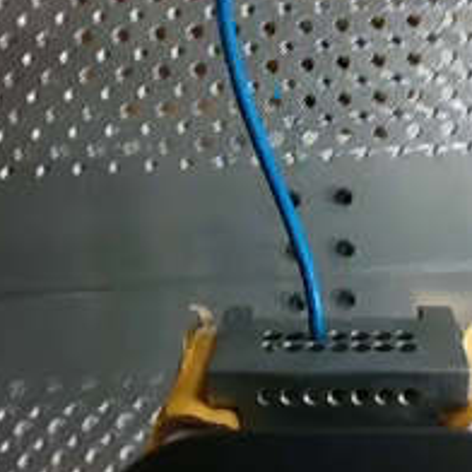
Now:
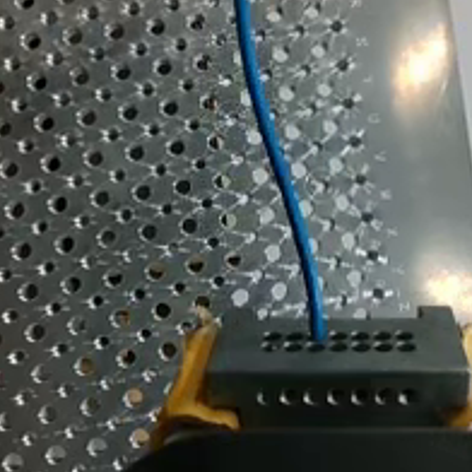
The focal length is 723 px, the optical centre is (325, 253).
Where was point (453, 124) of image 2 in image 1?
out of view
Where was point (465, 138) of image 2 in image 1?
out of view
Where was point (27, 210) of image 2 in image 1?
out of view
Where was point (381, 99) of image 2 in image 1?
out of view
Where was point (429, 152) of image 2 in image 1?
out of view
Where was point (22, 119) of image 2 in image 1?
out of view
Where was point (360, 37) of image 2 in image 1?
out of view
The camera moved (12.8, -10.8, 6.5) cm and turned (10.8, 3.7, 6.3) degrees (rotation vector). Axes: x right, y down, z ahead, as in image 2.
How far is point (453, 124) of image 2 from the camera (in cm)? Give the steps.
Match in image 1: out of view, so can't triangulate
Estimated depth: about 38.2 cm
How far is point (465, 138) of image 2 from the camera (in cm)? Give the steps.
Match in image 1: out of view, so can't triangulate
Estimated depth: about 38.2 cm
